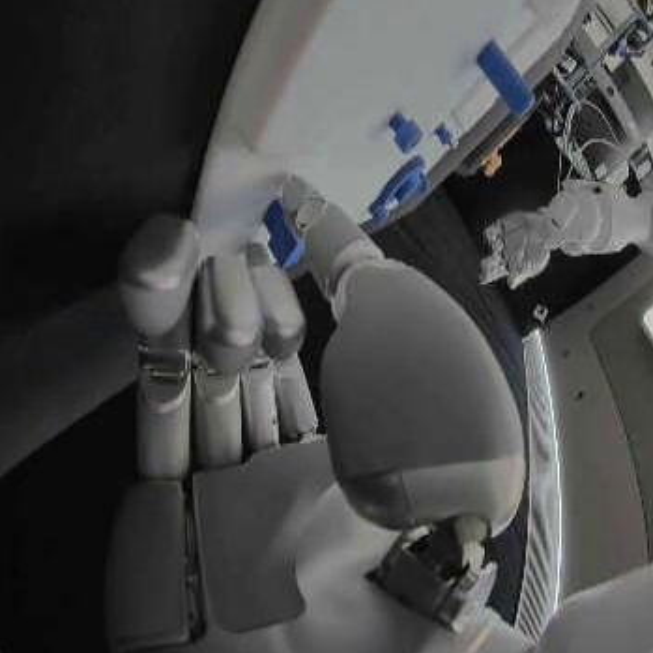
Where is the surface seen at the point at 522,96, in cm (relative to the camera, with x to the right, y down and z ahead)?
(10.8, -9.6, 8.8)

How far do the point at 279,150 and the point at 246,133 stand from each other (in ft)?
0.042

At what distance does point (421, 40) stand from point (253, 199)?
91mm

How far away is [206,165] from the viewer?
7.7 cm

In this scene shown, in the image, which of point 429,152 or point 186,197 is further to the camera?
point 429,152

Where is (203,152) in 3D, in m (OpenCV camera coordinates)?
(-0.045, -0.050, 0.076)

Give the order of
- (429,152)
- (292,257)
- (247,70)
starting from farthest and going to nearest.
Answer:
(429,152) > (292,257) > (247,70)

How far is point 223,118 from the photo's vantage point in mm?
66

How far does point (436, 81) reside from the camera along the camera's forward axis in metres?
0.101

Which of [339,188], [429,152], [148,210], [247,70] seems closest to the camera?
[247,70]

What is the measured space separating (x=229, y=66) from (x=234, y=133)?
0.019m

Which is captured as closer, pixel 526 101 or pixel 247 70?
pixel 247 70

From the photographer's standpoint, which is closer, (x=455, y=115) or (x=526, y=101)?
(x=526, y=101)

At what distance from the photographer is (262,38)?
0.154ft

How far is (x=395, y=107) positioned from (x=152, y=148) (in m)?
0.102

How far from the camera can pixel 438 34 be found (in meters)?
0.064

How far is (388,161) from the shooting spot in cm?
19.2

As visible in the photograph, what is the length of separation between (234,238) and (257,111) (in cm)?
7.5

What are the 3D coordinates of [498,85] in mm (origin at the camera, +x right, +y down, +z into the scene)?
(97, -104, 94)

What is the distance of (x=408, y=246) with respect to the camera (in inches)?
56.02

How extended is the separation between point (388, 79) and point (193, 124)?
7.2cm

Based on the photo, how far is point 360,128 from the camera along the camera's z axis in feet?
0.302

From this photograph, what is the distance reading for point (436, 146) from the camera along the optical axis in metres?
0.265
